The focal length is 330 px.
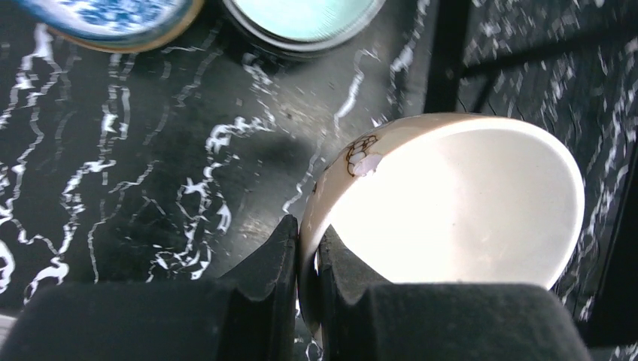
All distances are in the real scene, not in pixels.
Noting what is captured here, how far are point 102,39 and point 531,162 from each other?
0.237 meters

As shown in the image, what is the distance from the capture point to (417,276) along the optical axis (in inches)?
6.62

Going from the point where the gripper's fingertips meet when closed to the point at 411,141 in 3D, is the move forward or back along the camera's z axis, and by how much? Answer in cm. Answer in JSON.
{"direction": "back", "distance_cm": 4.9}

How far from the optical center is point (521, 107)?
0.357 metres

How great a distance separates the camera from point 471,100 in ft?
1.124

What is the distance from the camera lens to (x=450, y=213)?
0.165m

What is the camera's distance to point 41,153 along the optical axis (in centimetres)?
26.5

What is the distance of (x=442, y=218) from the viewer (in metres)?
0.167

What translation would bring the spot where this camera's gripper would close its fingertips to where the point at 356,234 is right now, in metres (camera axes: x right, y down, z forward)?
(0.024, 0.007, 0.011)

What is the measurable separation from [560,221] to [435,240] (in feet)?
0.179

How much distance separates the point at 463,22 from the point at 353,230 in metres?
0.285

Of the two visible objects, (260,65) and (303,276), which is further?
(260,65)

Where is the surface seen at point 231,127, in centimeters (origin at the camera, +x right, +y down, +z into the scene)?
(-7.4, -5.1, 29.5)

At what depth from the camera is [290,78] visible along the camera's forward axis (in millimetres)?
299

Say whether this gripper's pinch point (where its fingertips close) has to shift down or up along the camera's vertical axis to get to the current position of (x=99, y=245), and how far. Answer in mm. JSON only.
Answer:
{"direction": "down", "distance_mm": 37}

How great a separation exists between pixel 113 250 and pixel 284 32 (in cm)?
23.8

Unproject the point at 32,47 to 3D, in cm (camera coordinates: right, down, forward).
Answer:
(-22.0, -10.7, 25.3)

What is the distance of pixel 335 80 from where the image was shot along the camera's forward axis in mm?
309

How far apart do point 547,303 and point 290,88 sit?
290mm

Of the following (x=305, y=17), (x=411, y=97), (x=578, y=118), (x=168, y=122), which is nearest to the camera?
(x=305, y=17)

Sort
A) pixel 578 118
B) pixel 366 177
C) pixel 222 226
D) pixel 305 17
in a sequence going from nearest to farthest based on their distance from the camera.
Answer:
pixel 366 177 → pixel 305 17 → pixel 222 226 → pixel 578 118

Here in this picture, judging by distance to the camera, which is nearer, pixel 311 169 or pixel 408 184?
pixel 408 184

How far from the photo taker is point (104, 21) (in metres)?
0.221

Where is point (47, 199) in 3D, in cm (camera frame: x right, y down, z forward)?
(-22.4, 1.4, 27.1)

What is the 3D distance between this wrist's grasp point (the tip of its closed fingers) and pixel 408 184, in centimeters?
5.4

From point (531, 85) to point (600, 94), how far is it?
0.325 ft

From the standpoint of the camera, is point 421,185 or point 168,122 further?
point 168,122
